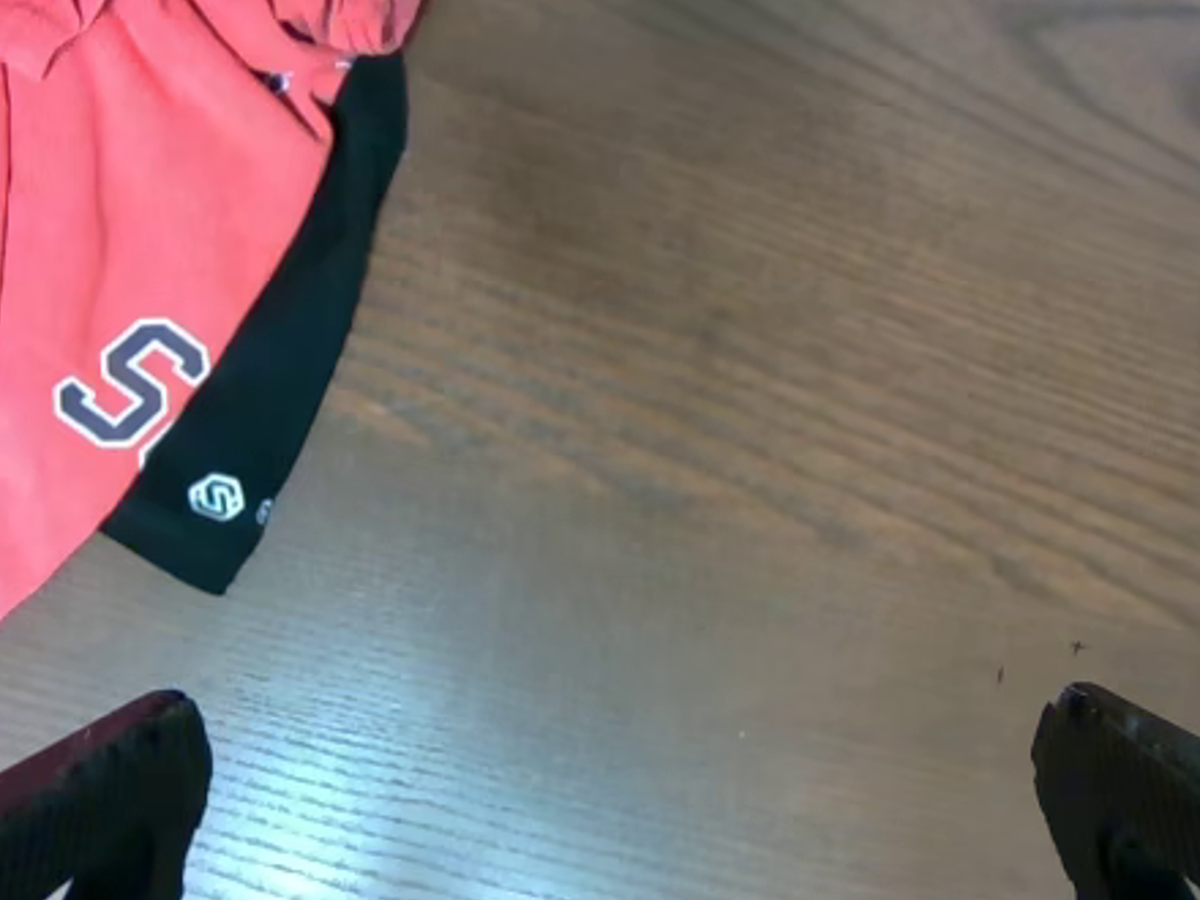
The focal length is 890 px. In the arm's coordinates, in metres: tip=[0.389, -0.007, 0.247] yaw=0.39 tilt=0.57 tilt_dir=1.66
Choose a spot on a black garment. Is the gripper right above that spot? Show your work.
Black garment: at (192, 514)
Going straight down, the gripper lands at: (502, 562)
Error right in the image ≈ -0.114 m
Error up in the image ≈ 0.018 m
Image right, in the arm's axes = (cos(yaw), sin(yaw)) = (cos(0.39), sin(0.39)) = (0.925, 0.380)
Image up, in the arm's axes = (-sin(yaw), cos(yaw)) = (-0.380, 0.925)
Move = error right × image right + error up × image up = -0.114 × (0.925, 0.380) + 0.018 × (-0.380, 0.925) = (-0.112, -0.027) m
Goal = tip + move = (0.389, -0.007) + (-0.112, -0.027) = (0.277, -0.034) m
Distance to move = √((-0.112)² + (-0.027)²) = 0.115 m
Lined up (within 0.02 m)? 0.115 ≥ 0.02, so no
